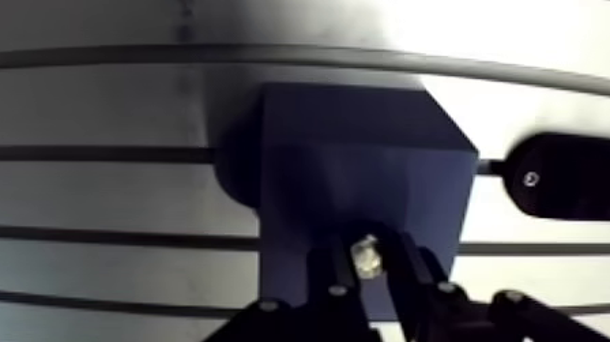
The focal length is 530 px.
Q1. depth of point <66, 217>
A1. 10.1 in

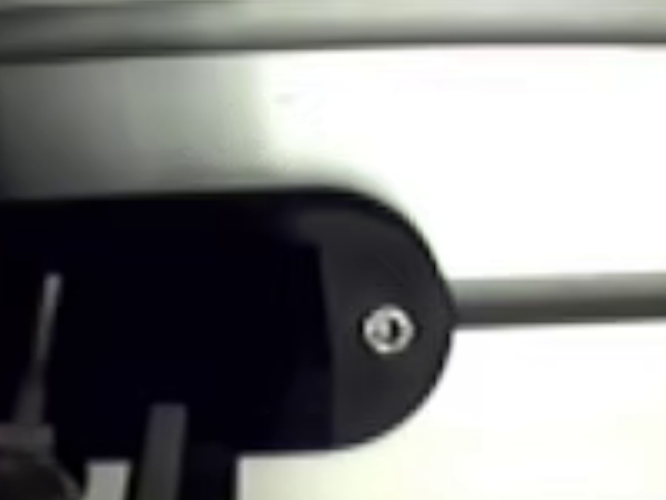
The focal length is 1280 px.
Q2. depth of point <324, 321>
A2. 7.6 in

